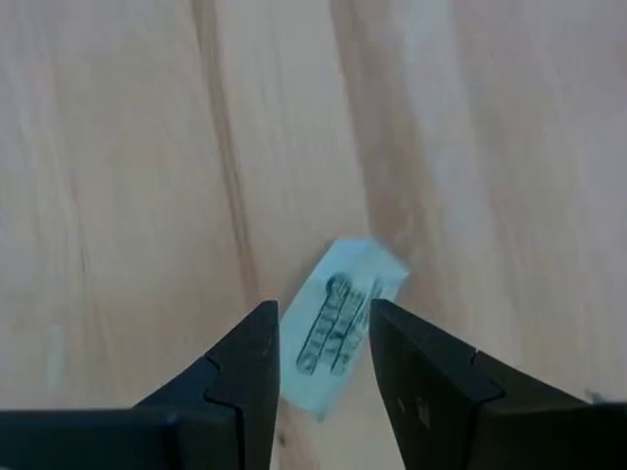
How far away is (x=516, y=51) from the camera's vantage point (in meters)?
0.171

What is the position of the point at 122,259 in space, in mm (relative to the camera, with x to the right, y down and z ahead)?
(-62, 8, 133)

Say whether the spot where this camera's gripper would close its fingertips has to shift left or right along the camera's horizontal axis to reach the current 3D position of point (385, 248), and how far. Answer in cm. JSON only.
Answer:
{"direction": "right", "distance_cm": 2.4}

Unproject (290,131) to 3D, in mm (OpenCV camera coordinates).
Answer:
(-8, -36, 148)

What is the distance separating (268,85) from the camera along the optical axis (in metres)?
0.147

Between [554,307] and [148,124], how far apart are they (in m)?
0.165

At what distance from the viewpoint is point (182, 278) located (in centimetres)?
13.7

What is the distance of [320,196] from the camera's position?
5.88 inches

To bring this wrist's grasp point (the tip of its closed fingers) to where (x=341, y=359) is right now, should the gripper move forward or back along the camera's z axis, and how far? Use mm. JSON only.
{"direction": "forward", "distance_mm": 39}

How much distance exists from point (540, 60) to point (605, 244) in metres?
0.078

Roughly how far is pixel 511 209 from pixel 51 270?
6.49 inches

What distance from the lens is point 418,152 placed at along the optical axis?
0.522 feet

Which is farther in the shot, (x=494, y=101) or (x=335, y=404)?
(x=494, y=101)

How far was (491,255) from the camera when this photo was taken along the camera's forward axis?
165 millimetres

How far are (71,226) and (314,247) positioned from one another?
0.262 ft

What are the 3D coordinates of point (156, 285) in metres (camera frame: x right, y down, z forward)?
(-0.052, 0.016, 0.135)

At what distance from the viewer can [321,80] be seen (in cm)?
15.1

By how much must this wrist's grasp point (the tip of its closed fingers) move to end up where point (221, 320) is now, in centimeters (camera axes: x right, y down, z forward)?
(-3.3, 0.8, 3.0)

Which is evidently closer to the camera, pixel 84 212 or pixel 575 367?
pixel 84 212

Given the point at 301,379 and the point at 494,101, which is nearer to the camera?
the point at 301,379

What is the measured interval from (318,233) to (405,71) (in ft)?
0.226

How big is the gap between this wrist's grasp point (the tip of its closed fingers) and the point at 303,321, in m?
0.036

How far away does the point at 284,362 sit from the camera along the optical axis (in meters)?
0.143

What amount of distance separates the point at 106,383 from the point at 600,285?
18.8 centimetres

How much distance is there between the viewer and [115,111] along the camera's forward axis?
134 millimetres
